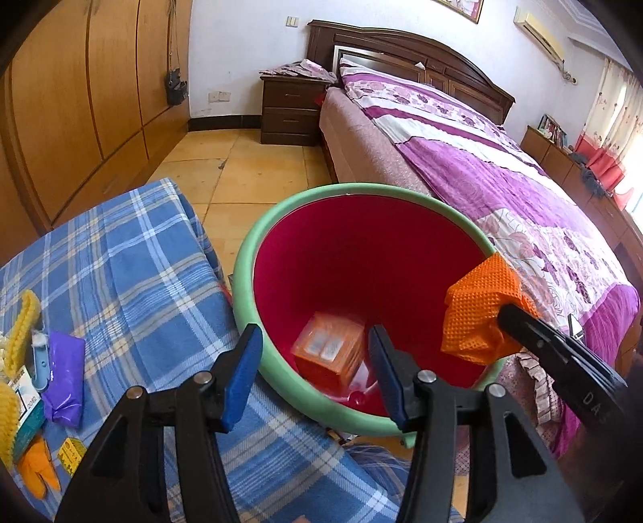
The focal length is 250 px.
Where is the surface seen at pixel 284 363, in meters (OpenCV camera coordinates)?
(-0.019, 0.054, 0.131)

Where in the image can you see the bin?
(277, 225)

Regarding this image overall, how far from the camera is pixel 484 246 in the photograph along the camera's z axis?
8.31 inches

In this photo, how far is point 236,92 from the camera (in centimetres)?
150.4

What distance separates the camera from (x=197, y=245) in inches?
8.37

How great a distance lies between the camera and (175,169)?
4.170 ft

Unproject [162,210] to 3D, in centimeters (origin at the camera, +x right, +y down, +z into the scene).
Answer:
(-17.7, -6.3, 23.6)

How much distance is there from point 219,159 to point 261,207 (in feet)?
1.980

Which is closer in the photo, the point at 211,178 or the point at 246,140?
the point at 211,178

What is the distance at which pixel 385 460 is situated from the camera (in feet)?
0.775

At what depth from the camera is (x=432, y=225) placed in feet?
0.844

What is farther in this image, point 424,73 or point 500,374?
point 424,73

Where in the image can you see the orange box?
[330, 351]

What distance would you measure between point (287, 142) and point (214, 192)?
0.726 m

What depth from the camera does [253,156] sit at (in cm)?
145.2

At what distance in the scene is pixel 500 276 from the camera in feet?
0.455

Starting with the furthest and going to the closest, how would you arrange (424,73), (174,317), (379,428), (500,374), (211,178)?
(424,73) → (211,178) → (500,374) → (174,317) → (379,428)

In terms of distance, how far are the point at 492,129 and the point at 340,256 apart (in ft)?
6.776

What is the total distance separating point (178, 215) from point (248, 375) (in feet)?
0.700
